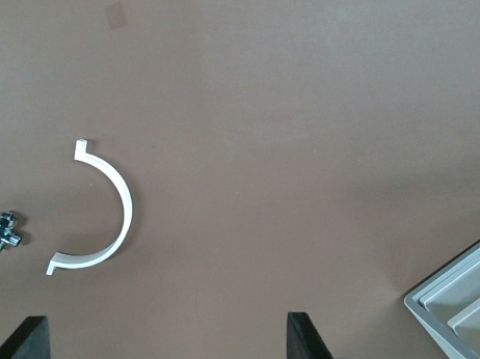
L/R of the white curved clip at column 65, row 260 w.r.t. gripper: Left
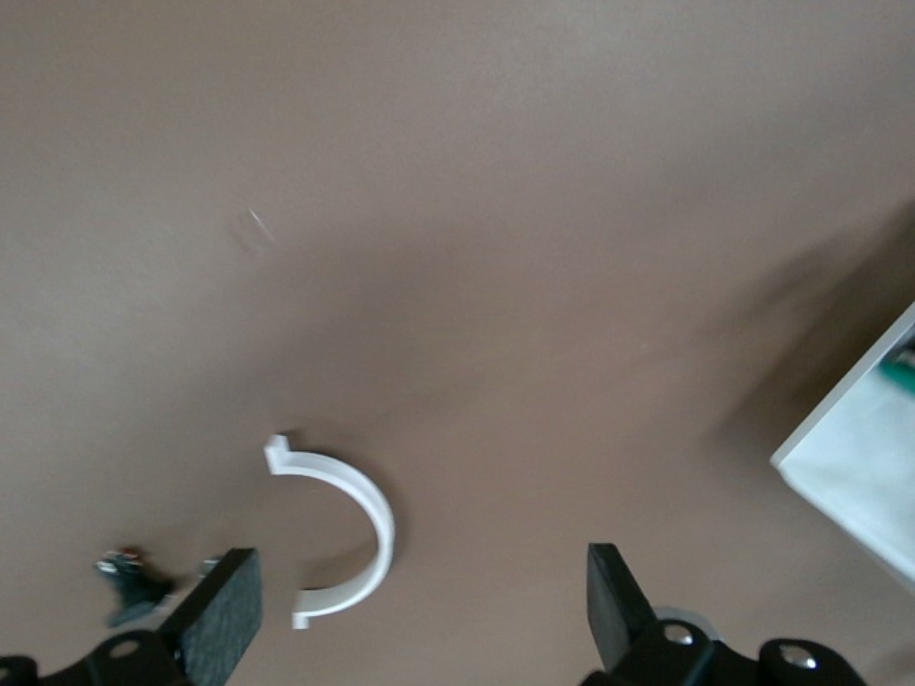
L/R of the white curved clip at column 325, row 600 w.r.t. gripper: Left
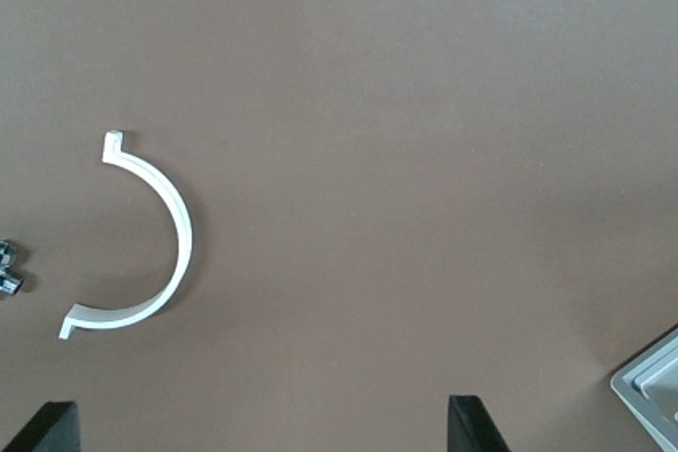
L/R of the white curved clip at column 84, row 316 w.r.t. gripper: Left
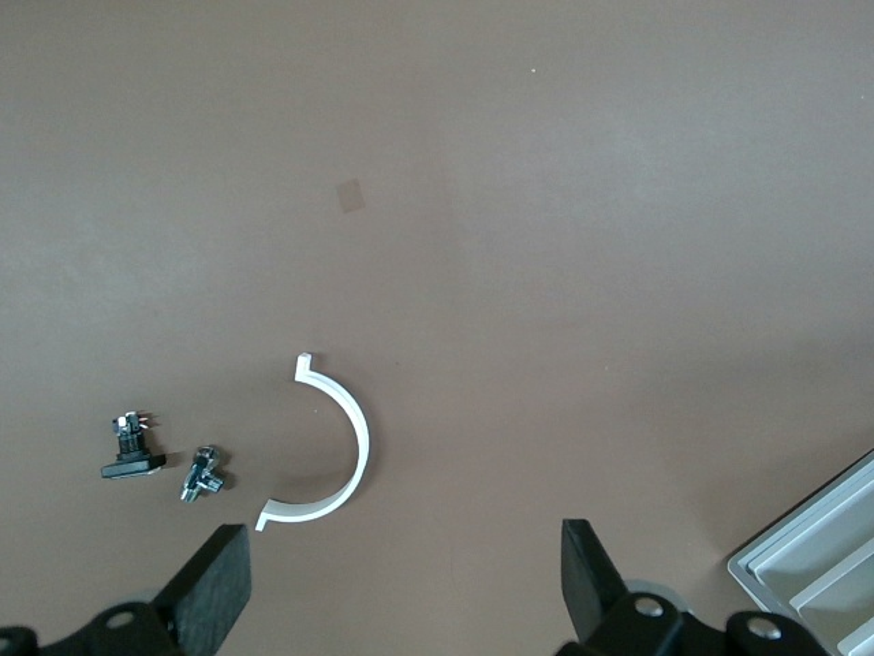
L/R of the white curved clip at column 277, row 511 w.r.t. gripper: Left
